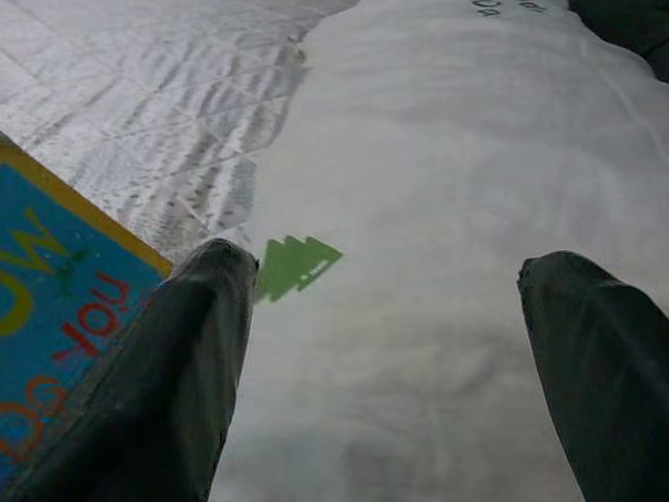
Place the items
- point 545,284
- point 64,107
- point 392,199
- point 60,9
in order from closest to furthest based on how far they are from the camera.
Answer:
point 545,284
point 392,199
point 64,107
point 60,9

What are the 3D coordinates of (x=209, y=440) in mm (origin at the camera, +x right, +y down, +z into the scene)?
(-19, 29, 76)

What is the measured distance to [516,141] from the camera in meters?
0.229

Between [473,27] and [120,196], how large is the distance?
338 mm

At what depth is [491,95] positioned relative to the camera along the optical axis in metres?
0.264

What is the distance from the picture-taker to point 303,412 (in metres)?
0.183

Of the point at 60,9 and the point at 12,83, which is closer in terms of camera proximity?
the point at 12,83

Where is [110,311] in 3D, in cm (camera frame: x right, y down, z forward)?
(-11.9, 3.2, 26.3)

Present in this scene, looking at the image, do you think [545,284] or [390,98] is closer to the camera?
[545,284]

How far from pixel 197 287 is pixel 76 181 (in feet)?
1.536

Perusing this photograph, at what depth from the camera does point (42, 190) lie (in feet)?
0.862

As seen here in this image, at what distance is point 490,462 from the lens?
0.162m

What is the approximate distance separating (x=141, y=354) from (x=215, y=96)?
637 millimetres

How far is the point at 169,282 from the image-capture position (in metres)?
0.076

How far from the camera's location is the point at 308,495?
179mm

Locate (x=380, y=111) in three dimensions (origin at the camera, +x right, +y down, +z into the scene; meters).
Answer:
(0.027, -0.082, 0.285)

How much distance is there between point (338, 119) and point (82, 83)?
1.666 ft

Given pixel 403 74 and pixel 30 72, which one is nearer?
pixel 403 74

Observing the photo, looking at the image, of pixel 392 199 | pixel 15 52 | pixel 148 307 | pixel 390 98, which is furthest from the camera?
pixel 15 52

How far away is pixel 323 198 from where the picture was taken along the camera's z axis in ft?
0.819

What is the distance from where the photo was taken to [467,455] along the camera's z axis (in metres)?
0.164

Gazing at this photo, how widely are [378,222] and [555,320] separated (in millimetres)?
135

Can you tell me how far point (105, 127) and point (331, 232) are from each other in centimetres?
44.6
